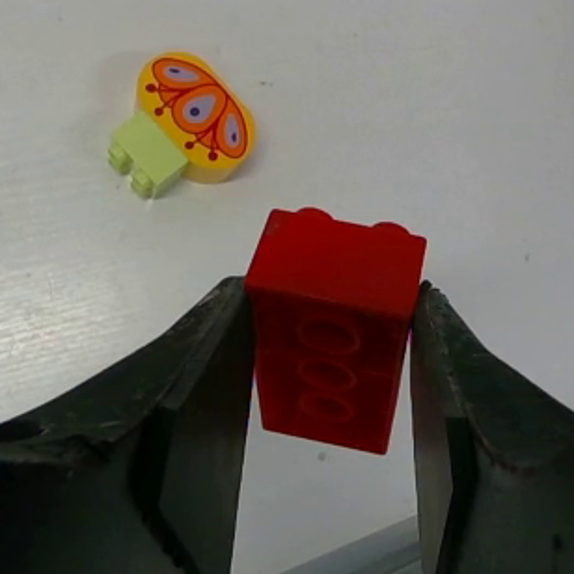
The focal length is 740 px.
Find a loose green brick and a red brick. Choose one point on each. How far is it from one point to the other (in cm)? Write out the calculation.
Loose green brick: pixel (146, 155), depth ≈ 33.4 cm
Red brick: pixel (336, 308), depth ≈ 13.6 cm
Offset in the image plane ≈ 10.4 cm
Depth offset = 33.4 - 13.6 = 19.8 cm
Total distance = √(offset in the image plane² + depth offset²) = √(10.4² + 19.8²) = 22.4 cm
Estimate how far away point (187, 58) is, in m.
0.348
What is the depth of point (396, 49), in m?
0.420
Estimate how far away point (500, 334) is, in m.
0.411
